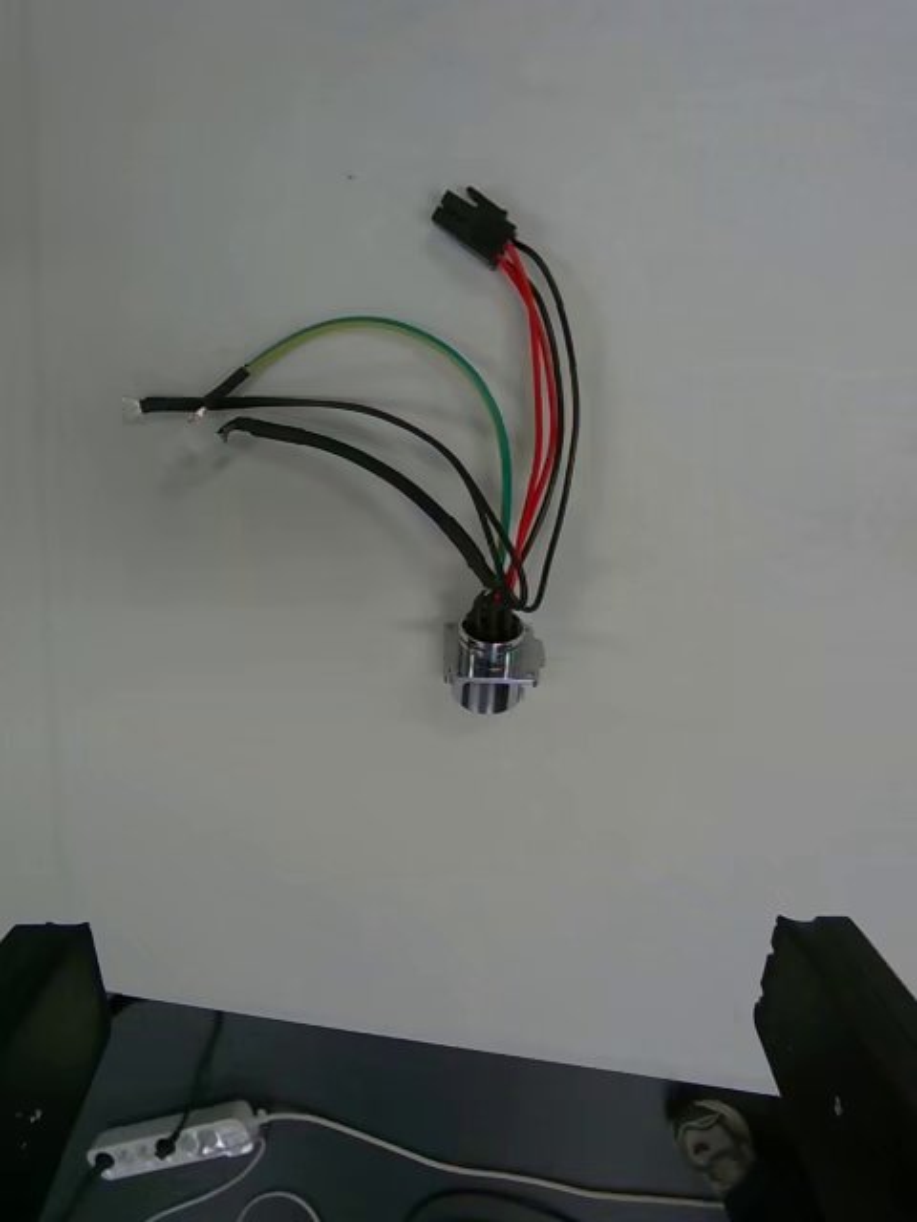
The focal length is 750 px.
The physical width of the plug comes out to 17 millimeters.
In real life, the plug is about 25 millimeters long.
